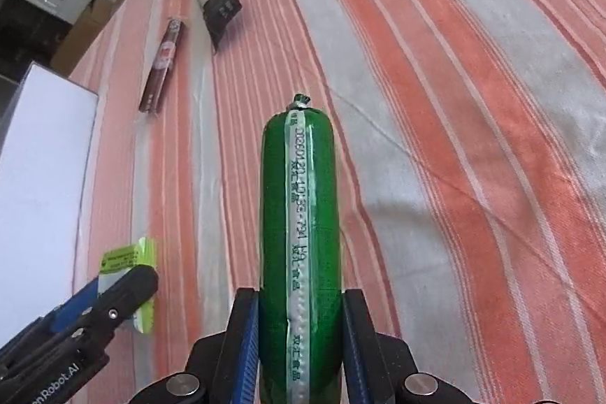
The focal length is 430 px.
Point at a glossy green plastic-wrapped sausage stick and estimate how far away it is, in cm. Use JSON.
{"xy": [300, 260], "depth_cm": 11.0}
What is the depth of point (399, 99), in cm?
18.6
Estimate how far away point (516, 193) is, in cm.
13.6
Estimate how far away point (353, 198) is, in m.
0.18
